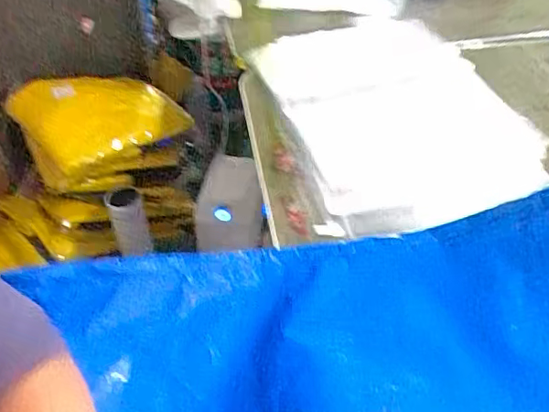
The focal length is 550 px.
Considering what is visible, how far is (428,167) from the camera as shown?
100.5cm

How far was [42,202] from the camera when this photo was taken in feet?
3.329

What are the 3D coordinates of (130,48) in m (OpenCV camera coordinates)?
(-0.325, -0.356, 1.232)

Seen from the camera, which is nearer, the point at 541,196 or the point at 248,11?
the point at 541,196

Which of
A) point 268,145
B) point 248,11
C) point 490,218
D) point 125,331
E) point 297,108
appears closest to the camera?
point 125,331

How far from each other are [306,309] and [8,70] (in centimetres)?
83.5

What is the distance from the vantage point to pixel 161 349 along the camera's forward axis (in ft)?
1.542

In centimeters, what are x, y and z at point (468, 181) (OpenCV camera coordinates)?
(36.0, -4.5, 102.9)

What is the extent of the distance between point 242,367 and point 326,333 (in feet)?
0.255

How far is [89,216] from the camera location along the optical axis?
1.003m

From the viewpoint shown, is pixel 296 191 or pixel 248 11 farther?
pixel 248 11

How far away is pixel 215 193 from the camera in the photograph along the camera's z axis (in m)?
1.033

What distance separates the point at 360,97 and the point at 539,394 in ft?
1.577

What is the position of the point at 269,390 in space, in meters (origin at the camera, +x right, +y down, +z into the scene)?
(-0.004, 0.154, 0.461)

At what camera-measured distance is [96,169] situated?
39.83 inches

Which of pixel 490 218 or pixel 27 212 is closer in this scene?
pixel 490 218

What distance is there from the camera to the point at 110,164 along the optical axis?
1018mm

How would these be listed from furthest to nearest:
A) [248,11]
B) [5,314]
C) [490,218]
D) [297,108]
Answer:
[248,11] > [297,108] > [490,218] > [5,314]

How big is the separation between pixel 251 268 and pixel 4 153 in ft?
2.440

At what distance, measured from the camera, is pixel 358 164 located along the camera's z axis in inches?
39.03

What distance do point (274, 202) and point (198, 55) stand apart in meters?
0.594

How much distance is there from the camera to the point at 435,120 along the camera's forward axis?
91.6 centimetres

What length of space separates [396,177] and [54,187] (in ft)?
2.061
